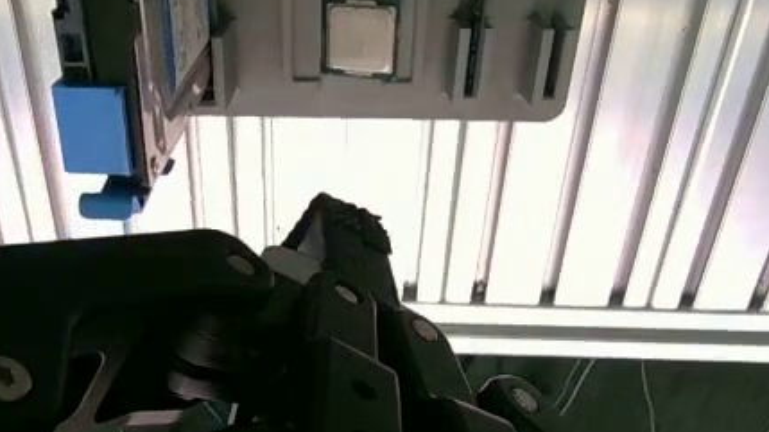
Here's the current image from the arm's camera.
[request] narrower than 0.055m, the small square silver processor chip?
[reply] yes
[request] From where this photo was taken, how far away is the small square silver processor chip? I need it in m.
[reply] 0.322m
